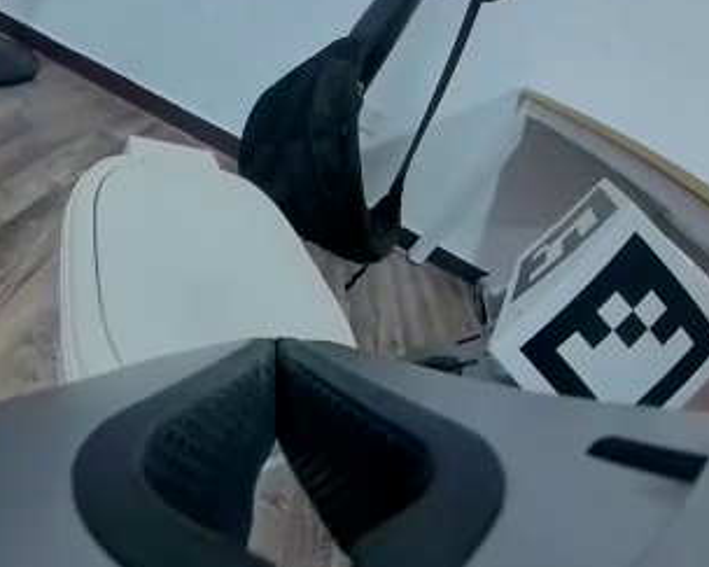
Prompt: What's the camera depth reading for pixel (248, 124)? Round it.
Response: Roughly 50 centimetres

Prompt: From the camera, how far is the black bag seen at (334, 148)? Round it.
Response: Roughly 44 centimetres

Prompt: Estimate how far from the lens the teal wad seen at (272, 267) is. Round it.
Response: This photo doesn't show any teal wad.

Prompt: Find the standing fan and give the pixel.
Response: I don't see the standing fan anywhere in the frame.

Prompt: Which is the more distant of pixel (89, 337) and pixel (152, 43)?
Response: Pixel (152, 43)

